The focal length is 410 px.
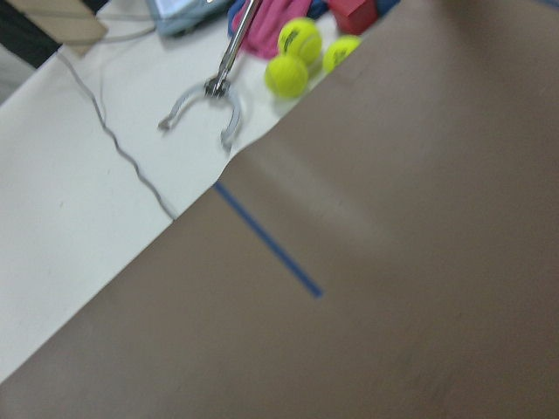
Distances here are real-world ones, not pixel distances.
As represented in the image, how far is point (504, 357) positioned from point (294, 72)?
395 mm

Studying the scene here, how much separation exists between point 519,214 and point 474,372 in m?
0.14

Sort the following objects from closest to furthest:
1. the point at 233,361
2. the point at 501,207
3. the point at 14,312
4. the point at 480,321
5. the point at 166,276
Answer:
the point at 480,321, the point at 501,207, the point at 233,361, the point at 166,276, the point at 14,312

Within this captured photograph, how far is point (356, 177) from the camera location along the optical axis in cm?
43.0

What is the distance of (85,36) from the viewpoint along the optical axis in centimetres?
81.6

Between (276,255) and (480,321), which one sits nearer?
(480,321)

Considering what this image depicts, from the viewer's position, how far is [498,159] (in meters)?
0.39

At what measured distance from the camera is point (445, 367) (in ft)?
1.10

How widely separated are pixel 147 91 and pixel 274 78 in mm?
289

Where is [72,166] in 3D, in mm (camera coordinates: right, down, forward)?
(-356, -78, 699)

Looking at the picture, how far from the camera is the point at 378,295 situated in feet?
1.24

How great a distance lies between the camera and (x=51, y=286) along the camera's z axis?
23.34 inches

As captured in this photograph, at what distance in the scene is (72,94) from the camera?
792 mm

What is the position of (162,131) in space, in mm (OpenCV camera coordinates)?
(-189, -129, 653)

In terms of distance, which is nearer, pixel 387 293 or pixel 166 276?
pixel 387 293

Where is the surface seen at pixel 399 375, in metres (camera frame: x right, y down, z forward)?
(0.102, 0.140, 0.346)

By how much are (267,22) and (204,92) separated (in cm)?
14.3

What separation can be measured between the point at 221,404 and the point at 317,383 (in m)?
0.10

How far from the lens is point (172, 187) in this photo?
0.59 metres

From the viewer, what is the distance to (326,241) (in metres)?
0.41

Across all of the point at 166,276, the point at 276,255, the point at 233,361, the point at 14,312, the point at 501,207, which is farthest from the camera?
the point at 14,312

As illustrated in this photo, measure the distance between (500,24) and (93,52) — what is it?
2.429 ft

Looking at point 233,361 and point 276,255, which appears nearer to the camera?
point 233,361
